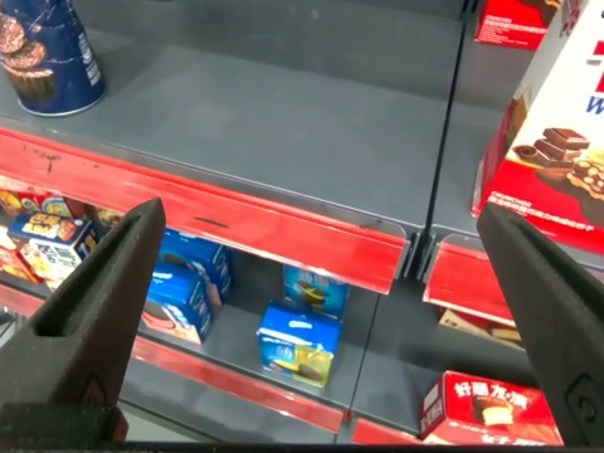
Q1. Depth of the spot at pixel (496, 386) from the viewer, in cm?
A1. 49.0 cm

Q2. Work out how far the spot at pixel (118, 237) is from the spot at pixel (122, 98). In cm, please.
A2. 27.4 cm

Q3. How far into the scene is the spot at pixel (298, 244), counting from the camera, in cm?
A3. 27.4 cm

Q4. The spot at pixel (341, 38) vs the spot at pixel (360, 123): is the first one farther from the camera?
A4. yes

Q5. Is the spot at pixel (461, 181) less than 20 cm out from the lens?
A5. no

Q6. As seen in the photo, which lies farther from the camera: the spot at pixel (118, 237) or the spot at pixel (122, 98)?
A6. the spot at pixel (122, 98)

